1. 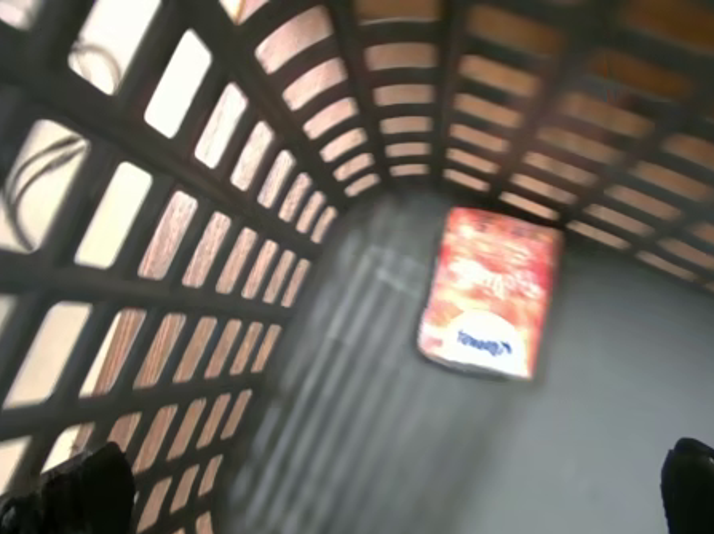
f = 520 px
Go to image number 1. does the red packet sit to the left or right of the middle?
right
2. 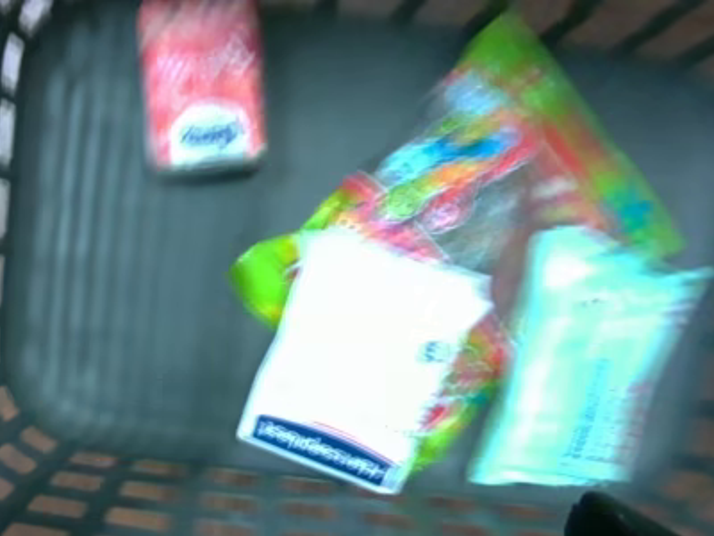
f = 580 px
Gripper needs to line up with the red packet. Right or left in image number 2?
left
